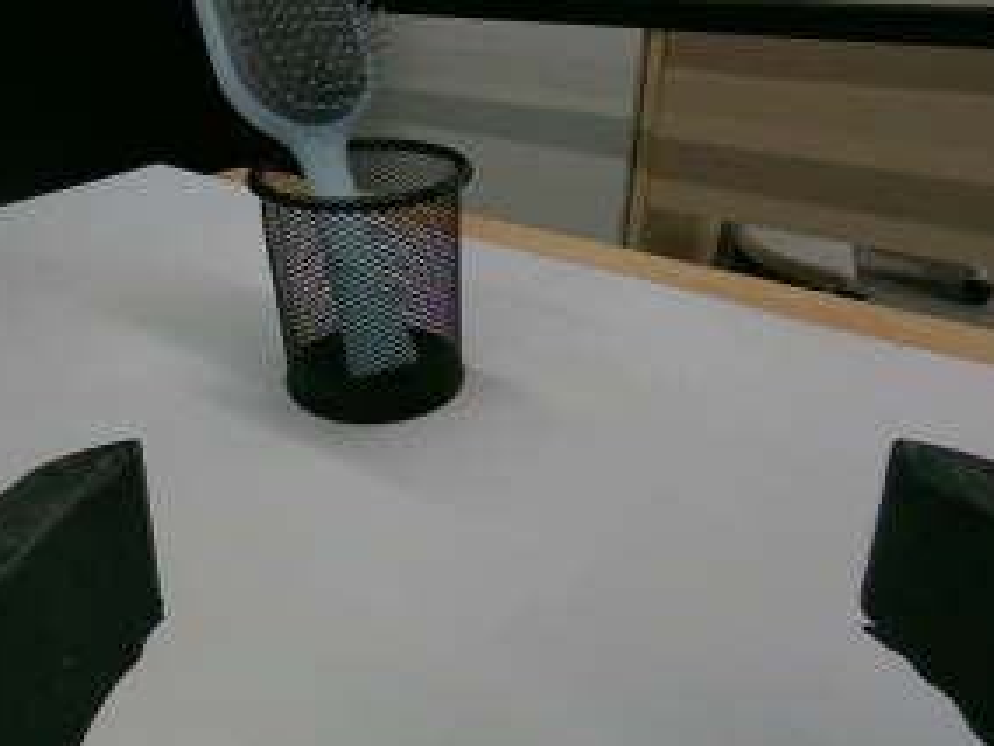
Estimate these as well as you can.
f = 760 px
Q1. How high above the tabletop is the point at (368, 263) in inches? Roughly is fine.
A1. Relative to the tabletop, the height of the point at (368, 263) is 3 inches.

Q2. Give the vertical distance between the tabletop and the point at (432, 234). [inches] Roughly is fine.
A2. The point at (432, 234) is 3 inches above the tabletop.

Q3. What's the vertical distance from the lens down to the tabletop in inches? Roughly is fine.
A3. The lens's height over the tabletop is 7 inches.

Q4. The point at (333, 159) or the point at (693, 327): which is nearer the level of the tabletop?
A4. The one that's lower is the point at (693, 327).

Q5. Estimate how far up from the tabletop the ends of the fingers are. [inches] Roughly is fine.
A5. To bring its tips level with the tabletop, the hand must descend 4 inches.

